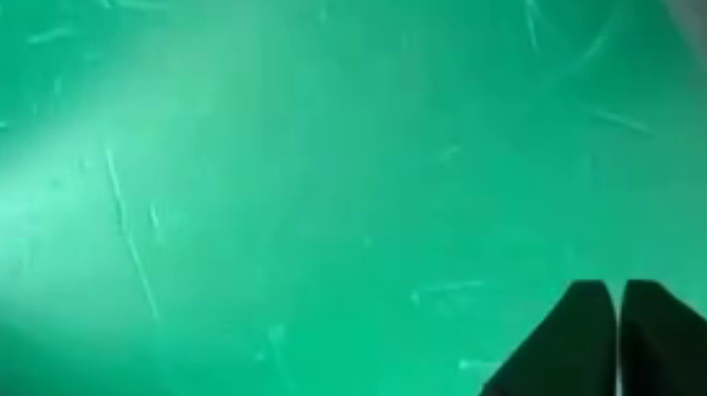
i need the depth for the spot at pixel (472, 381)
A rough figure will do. Roughly 0.17 meters.
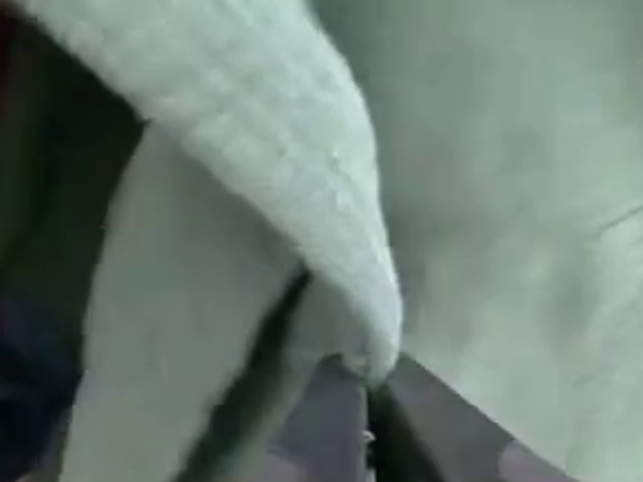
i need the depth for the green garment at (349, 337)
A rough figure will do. Roughly 0.10 meters.
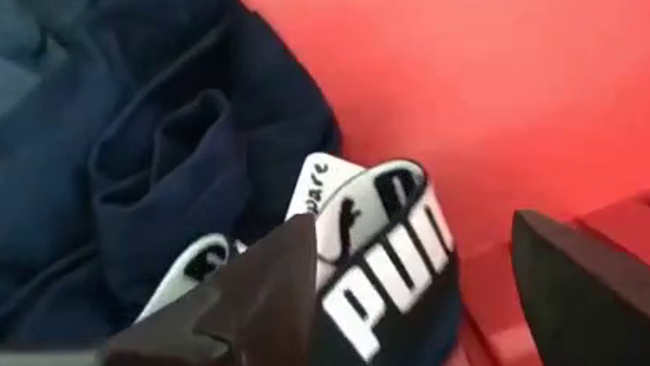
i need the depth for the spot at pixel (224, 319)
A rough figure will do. Roughly 0.06 meters.
